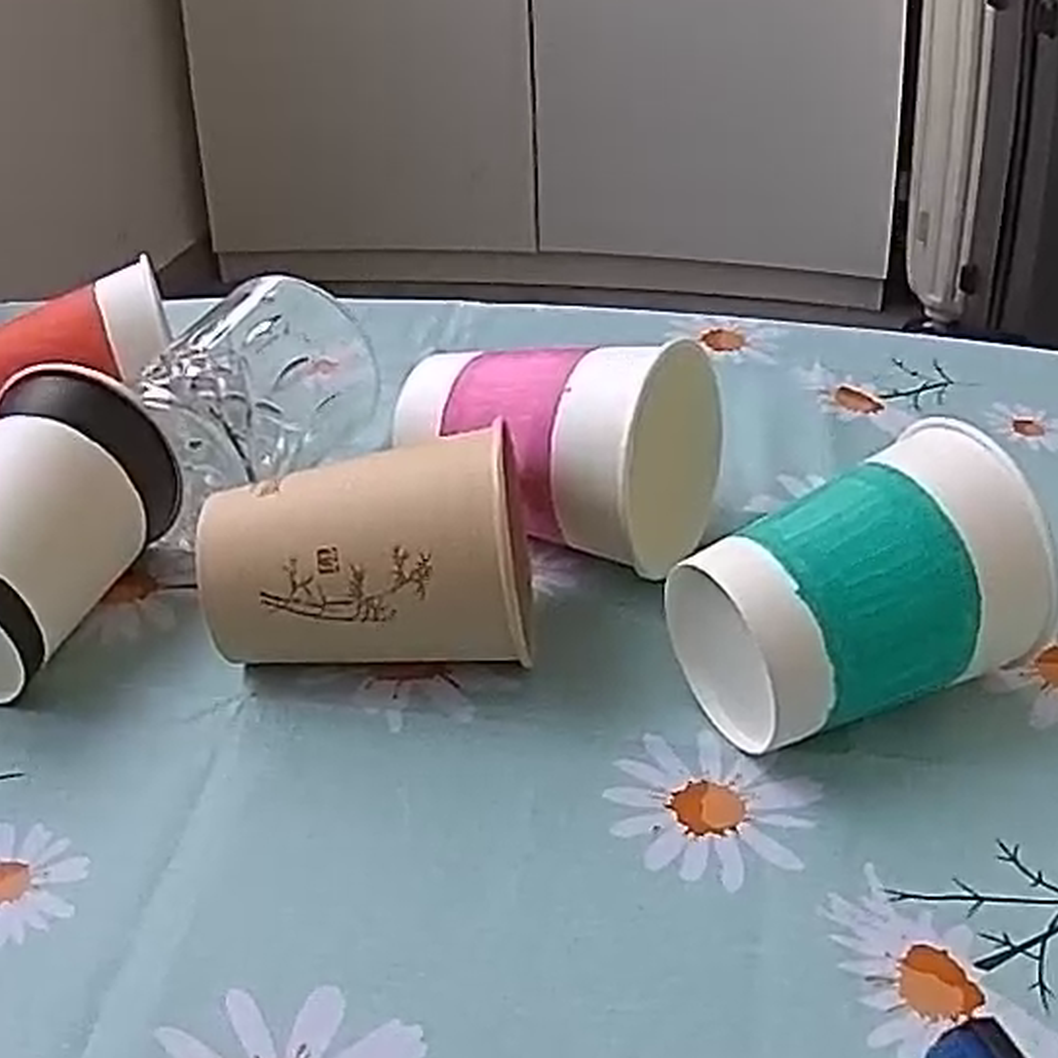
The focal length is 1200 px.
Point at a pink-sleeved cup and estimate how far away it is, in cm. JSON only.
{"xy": [614, 431], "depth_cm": 33.8}
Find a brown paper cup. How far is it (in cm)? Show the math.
Location: (386, 554)
Edges: (360, 458), (365, 662)
Size in the image = √((365 − 360)² + (662 − 458)²) = 204 px
Real size ≈ 5.6 cm
Depth = focal length × real size / size in the image = 1200 × 5.6 / 204 = 32.9 cm
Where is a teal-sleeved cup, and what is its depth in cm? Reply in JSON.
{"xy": [916, 571], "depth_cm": 28.5}
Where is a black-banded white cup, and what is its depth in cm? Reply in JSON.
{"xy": [61, 491], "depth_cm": 34.5}
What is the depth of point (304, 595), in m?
0.32
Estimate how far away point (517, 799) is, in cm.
31.1
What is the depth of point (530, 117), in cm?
151.8
